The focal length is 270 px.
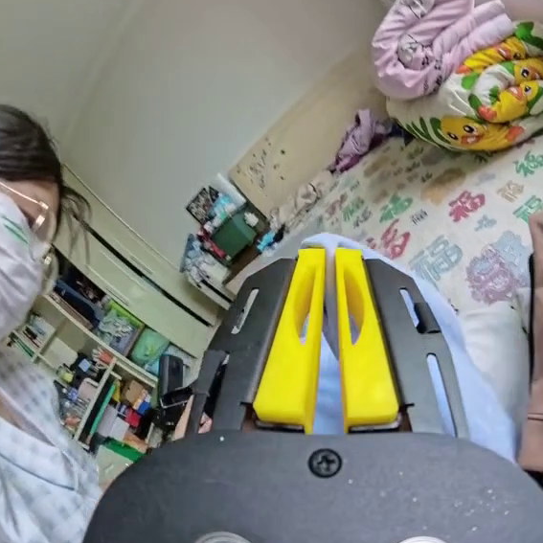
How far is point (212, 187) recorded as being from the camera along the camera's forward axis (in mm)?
3073

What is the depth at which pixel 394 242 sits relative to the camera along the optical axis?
3.306 feet

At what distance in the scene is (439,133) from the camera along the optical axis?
33.69 inches

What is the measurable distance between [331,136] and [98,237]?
3204mm

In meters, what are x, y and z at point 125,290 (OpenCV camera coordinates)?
(-1.899, 0.260, 3.320)

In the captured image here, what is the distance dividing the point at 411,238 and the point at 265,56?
7.909ft

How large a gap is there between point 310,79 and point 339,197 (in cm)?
135.9

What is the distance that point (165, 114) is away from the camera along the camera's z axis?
8.891 feet

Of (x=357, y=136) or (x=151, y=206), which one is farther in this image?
(x=151, y=206)

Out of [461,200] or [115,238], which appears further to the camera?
[115,238]

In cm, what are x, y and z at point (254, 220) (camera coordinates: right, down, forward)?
(-20.0, -55.2, 295.6)

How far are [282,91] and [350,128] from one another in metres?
0.840

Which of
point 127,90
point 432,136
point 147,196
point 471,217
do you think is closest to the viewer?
point 471,217

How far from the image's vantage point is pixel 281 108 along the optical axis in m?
2.438

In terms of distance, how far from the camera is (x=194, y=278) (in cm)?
313.1

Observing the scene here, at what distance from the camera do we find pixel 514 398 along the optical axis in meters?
0.328

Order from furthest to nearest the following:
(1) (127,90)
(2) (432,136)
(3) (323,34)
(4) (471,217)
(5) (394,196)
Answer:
(1) (127,90), (3) (323,34), (5) (394,196), (2) (432,136), (4) (471,217)

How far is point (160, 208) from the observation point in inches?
136.15

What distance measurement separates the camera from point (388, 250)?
40.01 inches

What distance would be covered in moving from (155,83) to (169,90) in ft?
0.673

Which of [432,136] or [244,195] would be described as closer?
[432,136]

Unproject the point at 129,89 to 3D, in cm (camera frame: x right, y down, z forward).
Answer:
(-180.4, -205.9, 259.8)

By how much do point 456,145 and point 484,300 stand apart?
0.682 m
